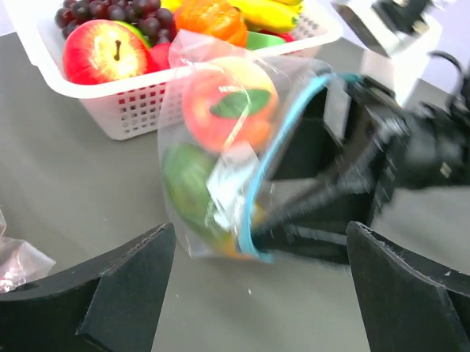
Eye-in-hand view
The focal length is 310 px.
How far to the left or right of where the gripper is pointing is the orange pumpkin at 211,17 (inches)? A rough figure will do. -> left by 2 inches
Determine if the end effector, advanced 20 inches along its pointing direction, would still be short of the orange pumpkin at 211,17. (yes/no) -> no
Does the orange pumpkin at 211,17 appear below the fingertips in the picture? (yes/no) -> no
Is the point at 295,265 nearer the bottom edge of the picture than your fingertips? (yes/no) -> yes
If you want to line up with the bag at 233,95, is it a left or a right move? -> left
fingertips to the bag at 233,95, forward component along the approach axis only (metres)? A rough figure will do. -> around 0.11 metres
